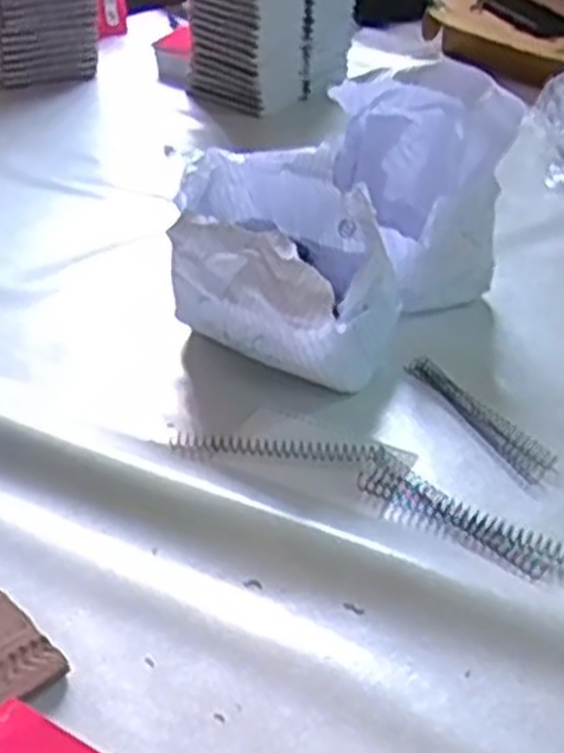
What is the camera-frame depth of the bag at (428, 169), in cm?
82.1
